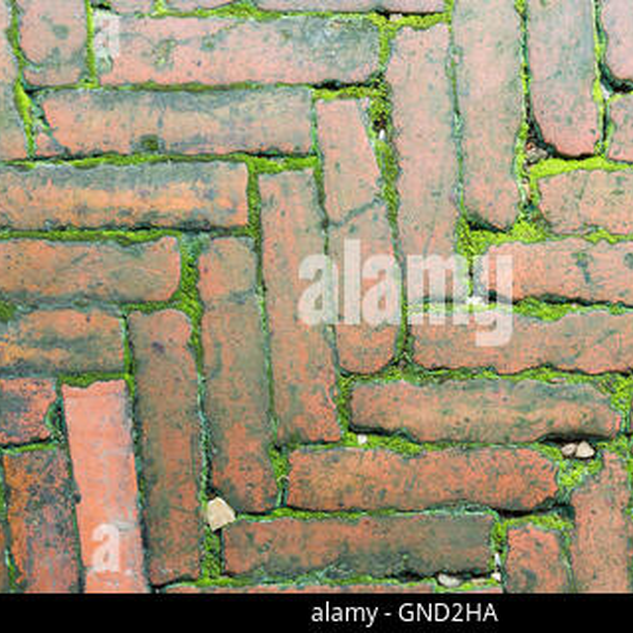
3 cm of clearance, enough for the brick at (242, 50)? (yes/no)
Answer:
no
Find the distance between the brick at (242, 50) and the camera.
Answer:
I'd estimate 65.1 cm.
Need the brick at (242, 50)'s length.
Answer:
20.8 cm, roughly.
